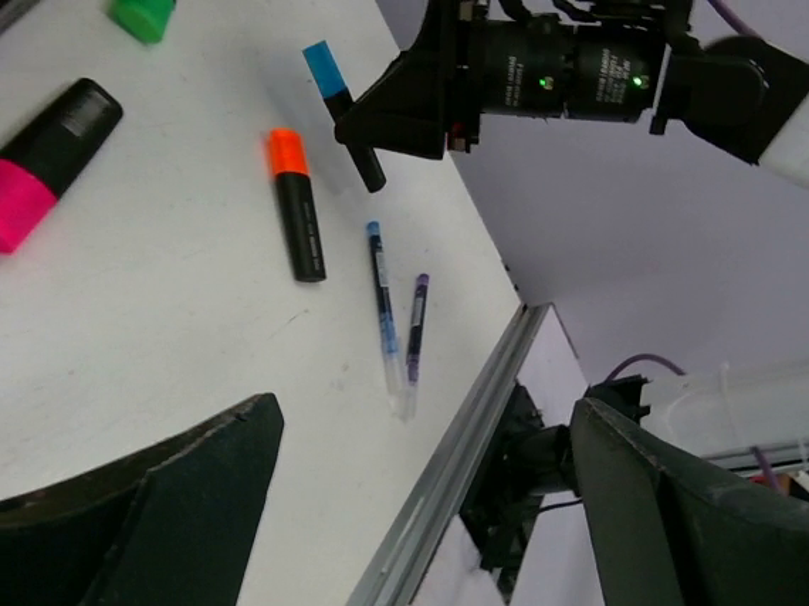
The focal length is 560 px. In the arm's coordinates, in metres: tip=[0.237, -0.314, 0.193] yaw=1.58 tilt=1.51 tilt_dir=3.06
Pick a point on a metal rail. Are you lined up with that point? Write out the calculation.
Metal rail: pixel (426, 490)
Spot straight below the gripper: (90, 513)
Gap right in the image ≈ 0.233 m
Gap up in the image ≈ 0.076 m
Image right, in the arm's axes = (cos(yaw), sin(yaw)) = (cos(1.58), sin(1.58)) = (-0.009, 1.000)
Image up, in the arm's axes = (-sin(yaw), cos(yaw)) = (-1.000, -0.009)
Move = gap right · image right + gap up · image up = 0.233 · (-0.009, 1.000) + 0.076 · (-1.000, -0.009) = (-0.078, 0.232) m
Target = tip + move = (0.237, -0.314) + (-0.078, 0.232) = (0.159, -0.082) m
Distance to move = √((-0.078)² + 0.232²) = 0.245 m
Lined up (within 0.02 m)? 0.245 ≥ 0.02, so no
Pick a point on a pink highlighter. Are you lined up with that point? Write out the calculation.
Pink highlighter: pixel (50, 163)
Spot straight below the gripper: (90, 513)
Gap right in the image ≈ -0.076 m
Gap up in the image ≈ 0.129 m
Image right, in the arm's axes = (cos(yaw), sin(yaw)) = (cos(1.58), sin(1.58)) = (-0.009, 1.000)
Image up, in the arm's axes = (-sin(yaw), cos(yaw)) = (-1.000, -0.009)
Move = gap right · image right + gap up · image up = -0.076 · (-0.009, 1.000) + 0.129 · (-1.000, -0.009) = (-0.128, -0.077) m
Target = tip + move = (0.237, -0.314) + (-0.128, -0.077) = (0.109, -0.391) m
Distance to move = √((-0.128)² + (-0.077)²) = 0.149 m
Lined up (within 0.02 m)? 0.149 ≥ 0.02, so no
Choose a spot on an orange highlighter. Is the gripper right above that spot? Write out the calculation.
Orange highlighter: pixel (295, 207)
Spot straight below the gripper: (90, 513)
Gap right in the image ≈ 0.050 m
Gap up in the image ≈ 0.212 m
Image right, in the arm's axes = (cos(yaw), sin(yaw)) = (cos(1.58), sin(1.58)) = (-0.009, 1.000)
Image up, in the arm's axes = (-sin(yaw), cos(yaw)) = (-1.000, -0.009)
Move = gap right · image right + gap up · image up = 0.050 · (-0.009, 1.000) + 0.212 · (-1.000, -0.009) = (-0.212, 0.048) m
Target = tip + move = (0.237, -0.314) + (-0.212, 0.048) = (0.025, -0.266) m
Distance to move = √((-0.212)² + 0.048²) = 0.217 m
Lined up (within 0.02 m)? 0.217 ≥ 0.02, so no
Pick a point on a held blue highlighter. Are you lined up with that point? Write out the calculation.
Held blue highlighter: pixel (341, 107)
Spot straight below the gripper: (90, 513)
Gap right in the image ≈ 0.036 m
Gap up in the image ≈ 0.271 m
Image right, in the arm's axes = (cos(yaw), sin(yaw)) = (cos(1.58), sin(1.58)) = (-0.009, 1.000)
Image up, in the arm's axes = (-sin(yaw), cos(yaw)) = (-1.000, -0.009)
Move = gap right · image right + gap up · image up = 0.036 · (-0.009, 1.000) + 0.271 · (-1.000, -0.009) = (-0.271, 0.034) m
Target = tip + move = (0.237, -0.314) + (-0.271, 0.034) = (-0.034, -0.280) m
Distance to move = √((-0.271)² + 0.034²) = 0.273 m
Lined up (within 0.02 m)? 0.273 ≥ 0.02, so no
